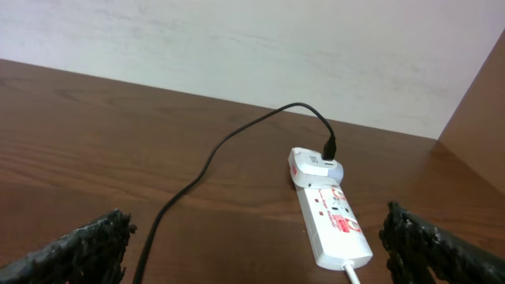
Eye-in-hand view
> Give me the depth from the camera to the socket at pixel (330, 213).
Roughly 307 millimeters.
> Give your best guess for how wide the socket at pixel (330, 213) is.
Probably around 59 millimeters.
